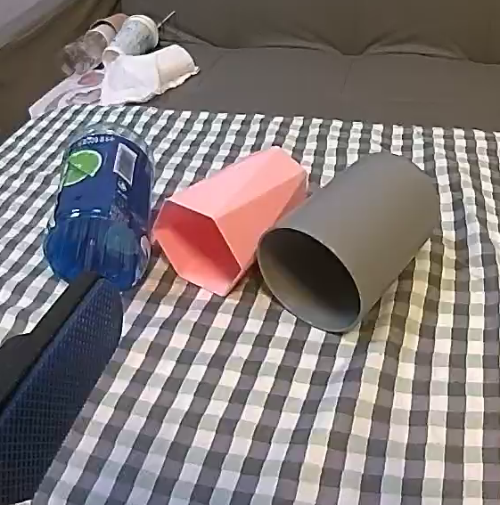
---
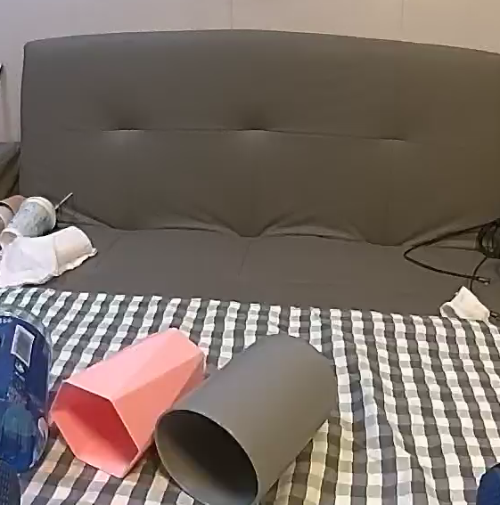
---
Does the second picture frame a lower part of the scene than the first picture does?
no
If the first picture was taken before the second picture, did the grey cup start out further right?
yes
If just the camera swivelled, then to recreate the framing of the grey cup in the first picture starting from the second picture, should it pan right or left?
left
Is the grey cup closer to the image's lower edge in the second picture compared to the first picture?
yes
